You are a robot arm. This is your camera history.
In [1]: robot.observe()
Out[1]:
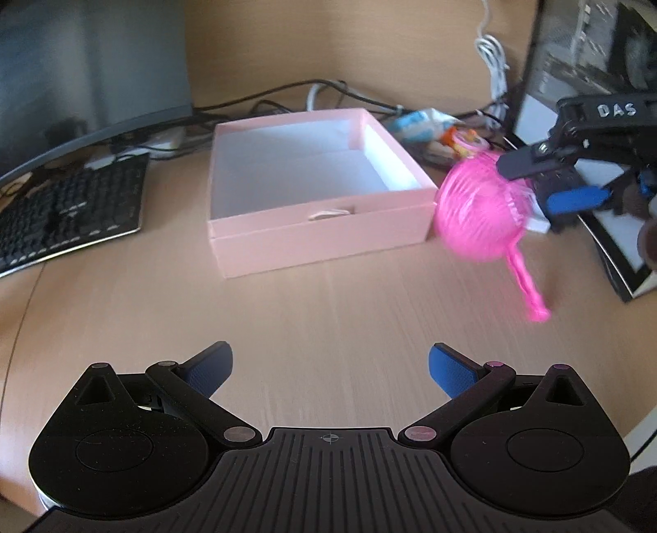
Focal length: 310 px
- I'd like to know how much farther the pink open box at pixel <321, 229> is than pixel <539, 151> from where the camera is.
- About 130mm
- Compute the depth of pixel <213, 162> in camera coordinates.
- About 278mm
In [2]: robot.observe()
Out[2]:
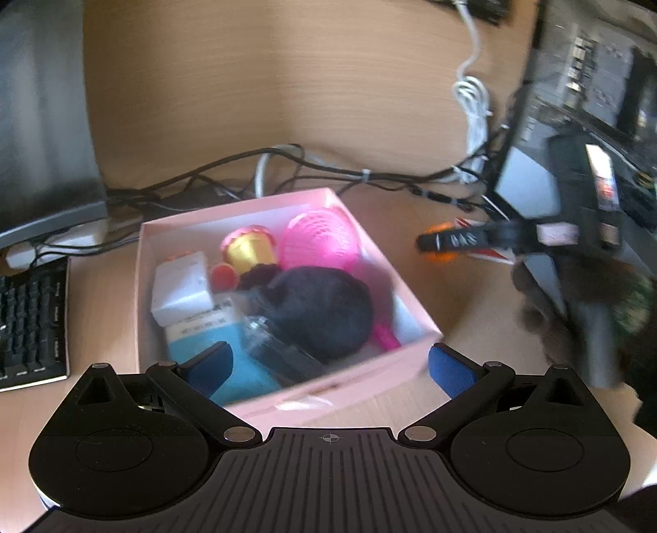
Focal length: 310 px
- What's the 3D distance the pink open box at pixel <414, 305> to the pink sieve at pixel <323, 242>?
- About 117mm
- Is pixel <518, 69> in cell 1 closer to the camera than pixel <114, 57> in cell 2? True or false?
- False
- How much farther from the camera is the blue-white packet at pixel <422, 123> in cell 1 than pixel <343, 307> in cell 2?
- 164mm
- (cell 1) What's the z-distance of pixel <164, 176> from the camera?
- About 383mm
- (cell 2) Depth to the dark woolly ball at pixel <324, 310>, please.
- About 208mm
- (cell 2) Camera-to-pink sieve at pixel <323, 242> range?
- About 295mm
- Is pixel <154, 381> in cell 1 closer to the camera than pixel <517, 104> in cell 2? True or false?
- True
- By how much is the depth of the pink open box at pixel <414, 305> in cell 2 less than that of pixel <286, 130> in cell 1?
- 149mm
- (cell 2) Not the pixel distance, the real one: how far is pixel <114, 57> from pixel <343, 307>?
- About 369mm
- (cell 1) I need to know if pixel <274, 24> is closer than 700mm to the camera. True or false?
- True
